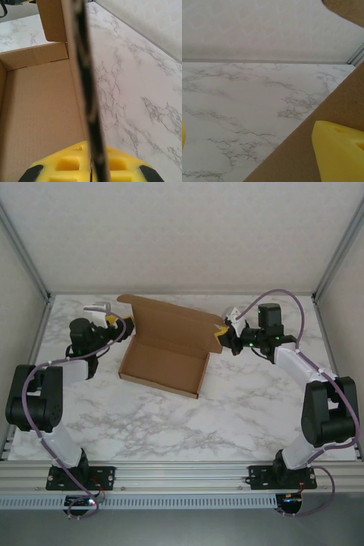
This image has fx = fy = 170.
From the hand camera's perspective, the box at 355,119 is offset from the gripper centerline by 1.4 cm up.
The side offset from the fingertips to the box at 355,119 works out to 5.0 cm right.
